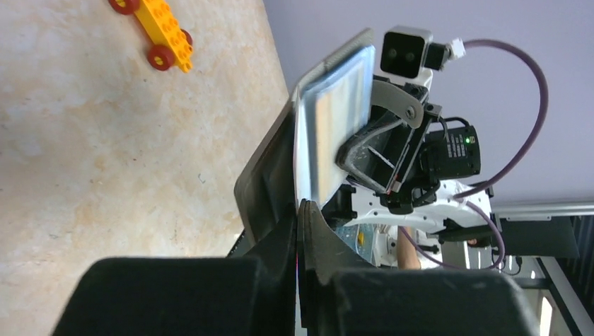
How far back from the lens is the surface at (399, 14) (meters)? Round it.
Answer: Around 0.65 m.
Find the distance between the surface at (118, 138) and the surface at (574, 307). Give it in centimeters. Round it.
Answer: Around 518 cm.
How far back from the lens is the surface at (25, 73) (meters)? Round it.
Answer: Around 0.24 m.
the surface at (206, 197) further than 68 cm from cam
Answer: Nope.
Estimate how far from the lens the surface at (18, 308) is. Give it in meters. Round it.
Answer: Around 0.22 m.
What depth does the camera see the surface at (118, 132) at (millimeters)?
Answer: Around 305 mm.
